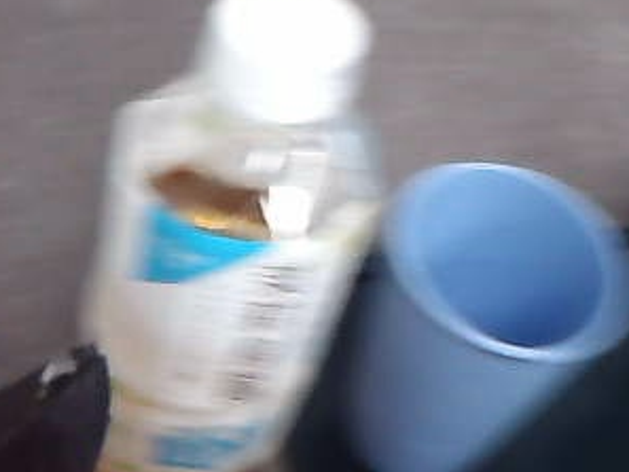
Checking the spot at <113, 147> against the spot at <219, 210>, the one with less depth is the spot at <219, 210>.
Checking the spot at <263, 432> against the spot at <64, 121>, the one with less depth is the spot at <263, 432>.
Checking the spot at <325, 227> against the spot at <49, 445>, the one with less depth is the spot at <49, 445>.
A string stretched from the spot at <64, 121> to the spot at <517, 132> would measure 24.3 centimetres.
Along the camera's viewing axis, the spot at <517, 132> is 54.4 centimetres out.
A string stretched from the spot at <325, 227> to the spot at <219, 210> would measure 2.3 centimetres.
